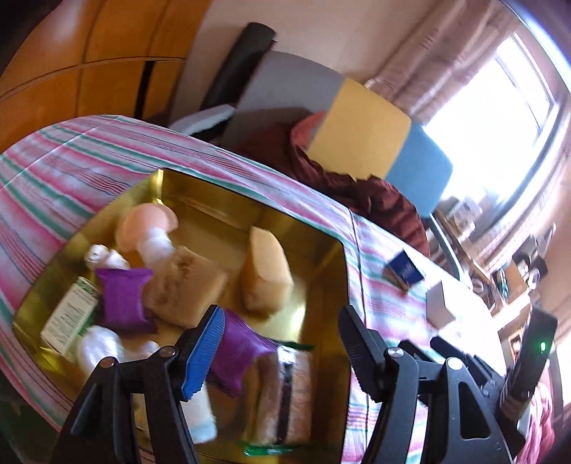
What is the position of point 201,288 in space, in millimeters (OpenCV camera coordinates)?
(-67, 33, 176)

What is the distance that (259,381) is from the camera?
0.17m

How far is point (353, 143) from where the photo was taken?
85.7cm

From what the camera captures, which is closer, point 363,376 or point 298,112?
point 363,376

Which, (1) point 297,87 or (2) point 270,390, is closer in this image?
(2) point 270,390

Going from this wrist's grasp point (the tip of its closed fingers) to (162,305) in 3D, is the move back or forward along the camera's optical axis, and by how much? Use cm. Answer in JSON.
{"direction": "forward", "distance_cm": 2.9}

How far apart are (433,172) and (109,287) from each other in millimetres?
1265

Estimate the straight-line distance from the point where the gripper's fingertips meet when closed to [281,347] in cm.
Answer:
6.8

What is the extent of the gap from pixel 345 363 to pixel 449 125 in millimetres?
1597

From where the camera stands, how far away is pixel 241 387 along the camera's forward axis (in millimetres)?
163

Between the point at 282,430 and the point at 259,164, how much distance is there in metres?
0.47

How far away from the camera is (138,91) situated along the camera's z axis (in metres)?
0.67

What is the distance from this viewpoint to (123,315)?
0.14 meters

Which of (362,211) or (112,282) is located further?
(362,211)

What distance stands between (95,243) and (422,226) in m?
0.85

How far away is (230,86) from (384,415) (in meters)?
1.15

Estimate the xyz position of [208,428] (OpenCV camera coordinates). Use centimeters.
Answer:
(-4.9, 12.3, 10.6)

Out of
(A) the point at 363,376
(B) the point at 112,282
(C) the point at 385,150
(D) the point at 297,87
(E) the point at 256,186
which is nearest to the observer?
(A) the point at 363,376

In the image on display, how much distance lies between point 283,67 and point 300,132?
371 mm

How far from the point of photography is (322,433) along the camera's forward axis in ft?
0.44

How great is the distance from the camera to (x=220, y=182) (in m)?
0.36

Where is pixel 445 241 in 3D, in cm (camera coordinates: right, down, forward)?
(82.5, -3.7, 86.5)

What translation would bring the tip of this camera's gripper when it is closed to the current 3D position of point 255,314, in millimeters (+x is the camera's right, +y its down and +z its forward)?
(-27, 36, 95)

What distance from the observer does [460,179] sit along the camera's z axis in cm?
110.5

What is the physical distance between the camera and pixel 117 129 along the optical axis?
1.181 ft

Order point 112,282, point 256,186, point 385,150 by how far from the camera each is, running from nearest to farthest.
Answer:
point 112,282, point 256,186, point 385,150

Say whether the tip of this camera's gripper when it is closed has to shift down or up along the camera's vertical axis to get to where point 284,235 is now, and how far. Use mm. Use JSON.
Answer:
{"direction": "up", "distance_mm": 54}
